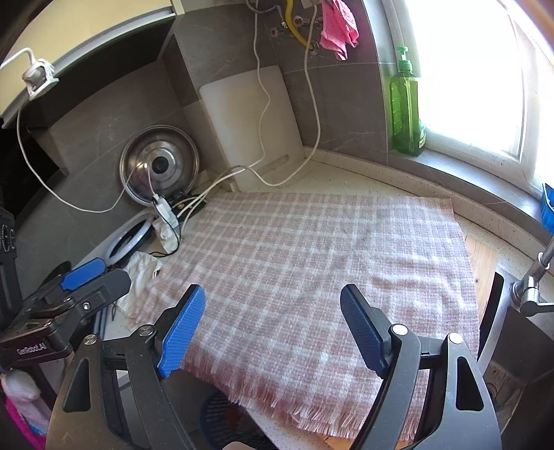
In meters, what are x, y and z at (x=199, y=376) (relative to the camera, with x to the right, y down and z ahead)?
(-0.128, 0.253, 0.292)

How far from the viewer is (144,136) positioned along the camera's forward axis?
0.596 metres

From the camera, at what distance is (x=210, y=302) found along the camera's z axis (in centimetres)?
37.5

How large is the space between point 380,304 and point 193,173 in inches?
28.63

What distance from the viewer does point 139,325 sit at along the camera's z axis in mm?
368

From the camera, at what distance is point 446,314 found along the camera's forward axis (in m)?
0.217

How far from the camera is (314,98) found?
1.749ft

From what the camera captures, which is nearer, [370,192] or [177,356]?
[177,356]

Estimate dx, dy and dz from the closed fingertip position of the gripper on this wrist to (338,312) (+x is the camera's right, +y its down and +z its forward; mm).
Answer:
(94, 84, 160)

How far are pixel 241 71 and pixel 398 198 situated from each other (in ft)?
1.772

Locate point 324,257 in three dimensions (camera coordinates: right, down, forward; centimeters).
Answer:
(9.4, 4.9, 38.4)

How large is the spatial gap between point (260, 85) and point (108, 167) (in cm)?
58.1

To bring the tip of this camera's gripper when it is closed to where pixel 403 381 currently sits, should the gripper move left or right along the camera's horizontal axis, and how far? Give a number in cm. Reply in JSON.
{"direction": "right", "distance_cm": 4.0}

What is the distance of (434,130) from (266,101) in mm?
490

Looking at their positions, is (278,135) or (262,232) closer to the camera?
(262,232)

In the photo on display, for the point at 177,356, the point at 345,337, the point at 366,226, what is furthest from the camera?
the point at 366,226

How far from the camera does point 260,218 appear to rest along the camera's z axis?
0.523 meters

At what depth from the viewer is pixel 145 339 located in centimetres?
6.7

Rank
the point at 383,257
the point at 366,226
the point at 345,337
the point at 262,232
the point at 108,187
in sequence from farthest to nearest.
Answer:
the point at 108,187 > the point at 262,232 > the point at 366,226 > the point at 383,257 > the point at 345,337

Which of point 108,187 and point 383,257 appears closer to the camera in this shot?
point 383,257

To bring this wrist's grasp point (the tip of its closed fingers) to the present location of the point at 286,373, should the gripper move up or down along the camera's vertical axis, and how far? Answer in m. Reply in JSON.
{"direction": "down", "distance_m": 0.153}

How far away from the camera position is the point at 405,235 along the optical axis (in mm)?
352

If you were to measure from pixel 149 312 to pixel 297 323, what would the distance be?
321mm

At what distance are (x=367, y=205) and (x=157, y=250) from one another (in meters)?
0.572

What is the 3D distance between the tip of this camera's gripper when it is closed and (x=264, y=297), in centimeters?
23.9

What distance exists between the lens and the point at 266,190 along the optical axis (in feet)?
2.079

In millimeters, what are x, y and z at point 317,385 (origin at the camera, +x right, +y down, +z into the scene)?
(55, 194, 212)
